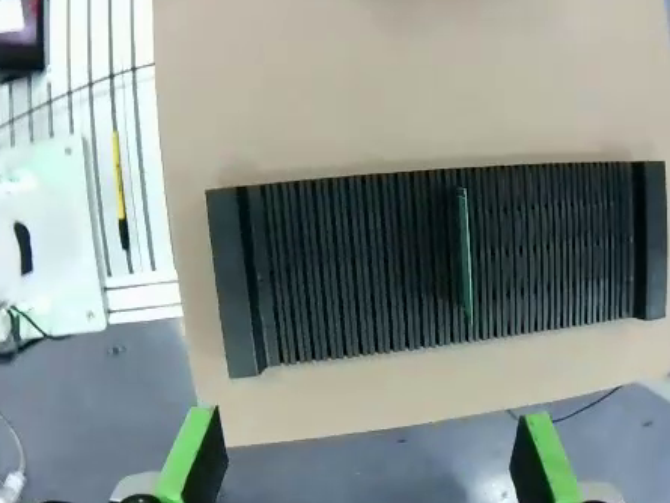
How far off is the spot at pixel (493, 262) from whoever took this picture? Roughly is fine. 53 centimetres, roughly.
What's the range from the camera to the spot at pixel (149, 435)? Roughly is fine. It's about 144 centimetres away.
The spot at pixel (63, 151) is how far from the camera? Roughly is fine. About 61 centimetres from the camera.
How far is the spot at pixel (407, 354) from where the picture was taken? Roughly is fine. About 55 centimetres.
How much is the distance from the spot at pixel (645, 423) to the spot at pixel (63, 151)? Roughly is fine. I'd say 195 centimetres.
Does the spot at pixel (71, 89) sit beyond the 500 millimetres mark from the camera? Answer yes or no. yes
